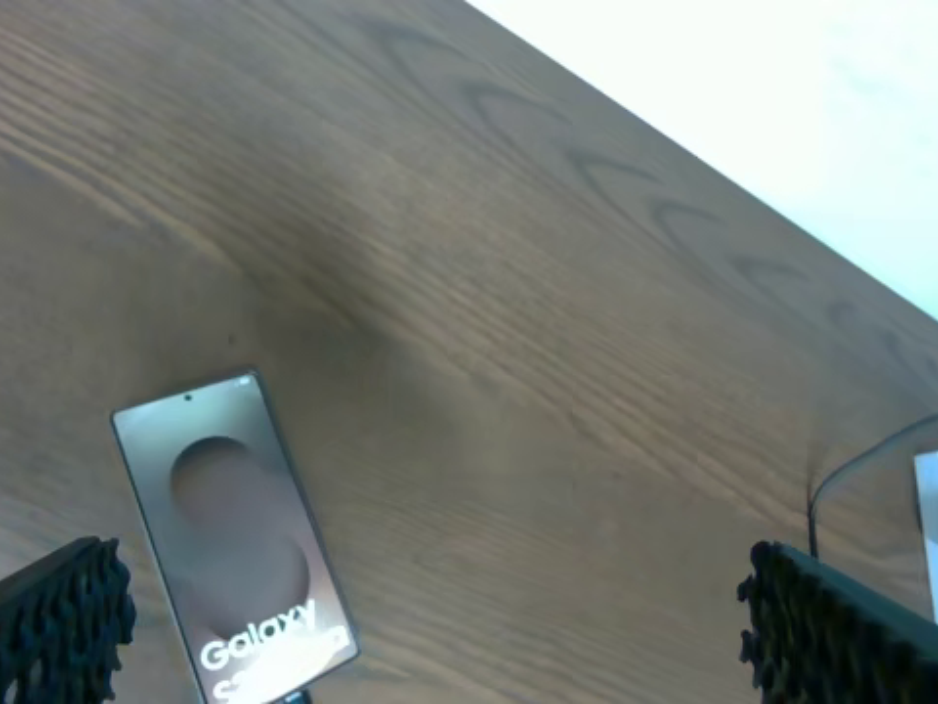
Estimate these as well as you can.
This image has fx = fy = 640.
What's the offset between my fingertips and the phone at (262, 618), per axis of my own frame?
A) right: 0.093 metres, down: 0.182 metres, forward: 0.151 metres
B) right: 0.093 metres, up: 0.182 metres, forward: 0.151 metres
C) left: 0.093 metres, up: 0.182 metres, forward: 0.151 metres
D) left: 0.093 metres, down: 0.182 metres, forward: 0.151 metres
D
